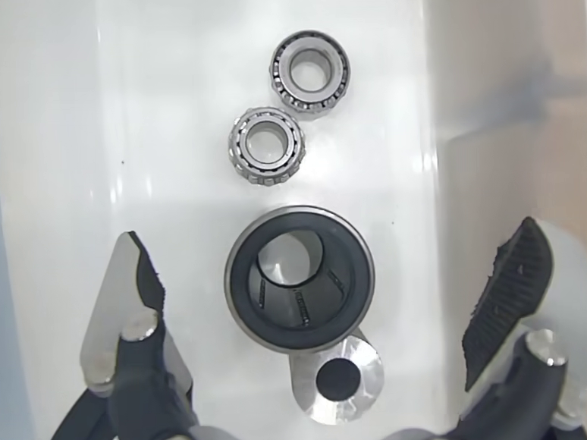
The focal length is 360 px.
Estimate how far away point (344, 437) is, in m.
0.200
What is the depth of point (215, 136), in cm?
18.3
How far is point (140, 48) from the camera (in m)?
0.176
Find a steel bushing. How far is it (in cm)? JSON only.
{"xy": [309, 66], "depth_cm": 17.7}
